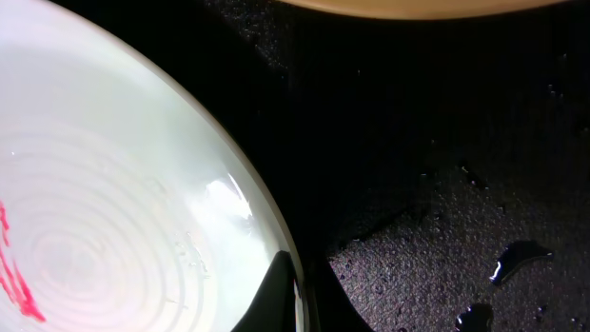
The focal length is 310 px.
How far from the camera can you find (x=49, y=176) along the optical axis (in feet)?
0.339

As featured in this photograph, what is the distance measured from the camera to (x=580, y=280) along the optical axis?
0.090 meters

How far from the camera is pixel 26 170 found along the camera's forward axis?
0.341 ft

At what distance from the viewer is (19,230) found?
111 millimetres

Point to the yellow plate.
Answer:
[420, 0]

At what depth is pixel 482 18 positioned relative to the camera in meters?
0.074

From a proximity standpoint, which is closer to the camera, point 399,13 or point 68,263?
point 399,13

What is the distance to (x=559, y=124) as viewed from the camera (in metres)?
0.078

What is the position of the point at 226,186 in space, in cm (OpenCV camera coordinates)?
(-2.1, 0.6, 9.6)

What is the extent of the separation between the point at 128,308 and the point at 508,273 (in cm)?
13.0

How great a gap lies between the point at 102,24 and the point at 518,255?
0.456 ft

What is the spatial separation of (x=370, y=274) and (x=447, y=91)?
0.061 m

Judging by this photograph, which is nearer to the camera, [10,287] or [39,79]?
[39,79]

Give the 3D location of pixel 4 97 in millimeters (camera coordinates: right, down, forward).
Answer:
(-94, -22, 98)

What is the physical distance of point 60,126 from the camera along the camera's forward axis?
0.320 feet

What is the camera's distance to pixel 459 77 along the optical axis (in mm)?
78

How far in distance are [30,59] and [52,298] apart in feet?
0.291

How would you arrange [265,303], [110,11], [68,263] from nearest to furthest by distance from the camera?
[265,303] < [110,11] < [68,263]
